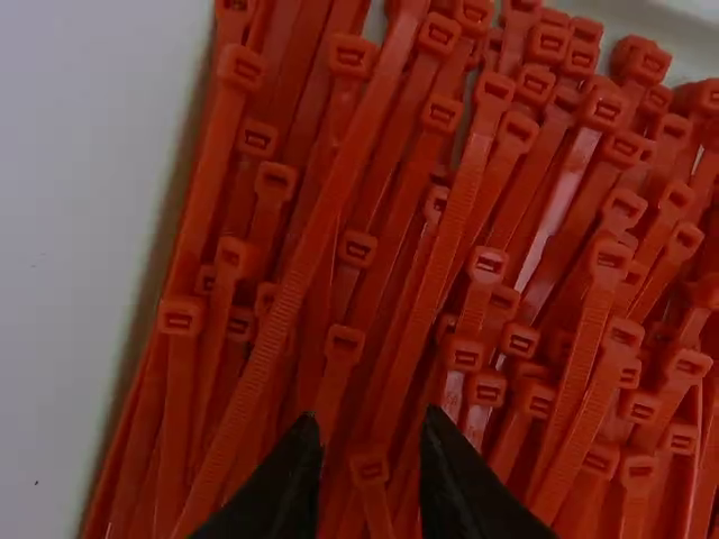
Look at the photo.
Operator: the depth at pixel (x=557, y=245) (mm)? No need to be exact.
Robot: roughly 109 mm
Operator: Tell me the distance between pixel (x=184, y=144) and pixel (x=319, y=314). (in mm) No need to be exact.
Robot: roughly 52 mm
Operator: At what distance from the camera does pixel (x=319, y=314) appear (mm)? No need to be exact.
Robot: roughly 104 mm
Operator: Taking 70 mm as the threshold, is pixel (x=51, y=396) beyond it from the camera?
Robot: yes
